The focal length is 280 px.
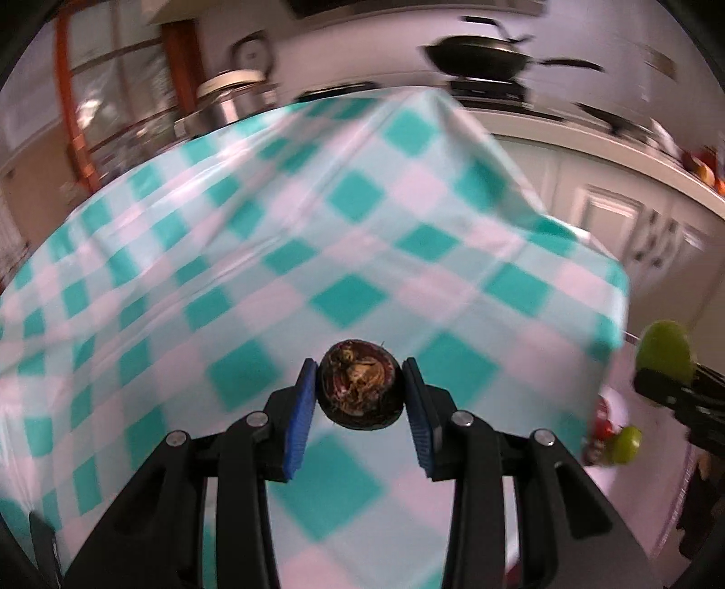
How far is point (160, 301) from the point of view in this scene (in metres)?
0.299

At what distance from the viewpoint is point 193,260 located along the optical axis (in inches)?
14.19

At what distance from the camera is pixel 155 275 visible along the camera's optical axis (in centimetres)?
34.8

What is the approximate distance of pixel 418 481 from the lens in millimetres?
132

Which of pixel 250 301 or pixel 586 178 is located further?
pixel 586 178

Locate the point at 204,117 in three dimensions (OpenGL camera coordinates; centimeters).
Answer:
(-59.2, 68.6, -76.1)

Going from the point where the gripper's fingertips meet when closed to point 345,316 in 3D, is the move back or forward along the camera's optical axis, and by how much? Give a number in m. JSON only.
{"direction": "forward", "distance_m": 0.103}

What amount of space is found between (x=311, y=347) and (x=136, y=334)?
24.5 cm

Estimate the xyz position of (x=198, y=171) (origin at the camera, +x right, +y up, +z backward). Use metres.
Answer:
(-0.286, 0.223, -0.392)

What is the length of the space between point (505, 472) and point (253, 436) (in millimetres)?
73

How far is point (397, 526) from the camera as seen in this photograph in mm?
113

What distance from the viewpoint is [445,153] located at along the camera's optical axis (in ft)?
1.000

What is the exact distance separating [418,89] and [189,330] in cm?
40.6

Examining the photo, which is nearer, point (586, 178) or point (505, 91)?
point (586, 178)

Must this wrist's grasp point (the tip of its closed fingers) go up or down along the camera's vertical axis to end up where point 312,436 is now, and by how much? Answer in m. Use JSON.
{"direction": "down", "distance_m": 0.053}

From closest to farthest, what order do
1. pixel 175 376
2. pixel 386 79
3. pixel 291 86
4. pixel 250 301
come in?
1. pixel 175 376
2. pixel 250 301
3. pixel 386 79
4. pixel 291 86

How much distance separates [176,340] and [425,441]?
0.882 feet

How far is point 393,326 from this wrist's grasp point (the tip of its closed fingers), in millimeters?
93

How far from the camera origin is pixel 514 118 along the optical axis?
0.357m

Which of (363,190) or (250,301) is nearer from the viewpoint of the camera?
(250,301)

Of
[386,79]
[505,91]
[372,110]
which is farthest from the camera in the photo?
[386,79]

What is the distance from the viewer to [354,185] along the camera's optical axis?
328mm

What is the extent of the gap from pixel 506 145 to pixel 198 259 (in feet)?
1.839

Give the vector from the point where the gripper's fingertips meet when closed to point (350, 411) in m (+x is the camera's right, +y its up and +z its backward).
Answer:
(-0.004, -0.007, 0.033)

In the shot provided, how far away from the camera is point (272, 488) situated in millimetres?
136

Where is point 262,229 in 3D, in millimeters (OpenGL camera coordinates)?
(-134, 93, -352)

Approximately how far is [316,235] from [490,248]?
205mm
